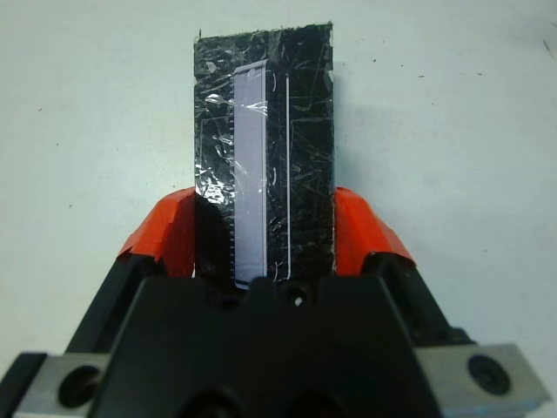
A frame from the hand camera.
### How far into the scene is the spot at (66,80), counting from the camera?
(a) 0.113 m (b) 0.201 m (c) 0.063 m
(b)

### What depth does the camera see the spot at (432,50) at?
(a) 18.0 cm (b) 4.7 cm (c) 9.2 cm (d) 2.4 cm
(a)

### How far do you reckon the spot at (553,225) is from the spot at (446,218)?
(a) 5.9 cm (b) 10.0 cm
(a)

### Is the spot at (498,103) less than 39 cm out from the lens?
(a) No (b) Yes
(b)

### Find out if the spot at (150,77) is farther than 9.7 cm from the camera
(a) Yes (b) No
(a)

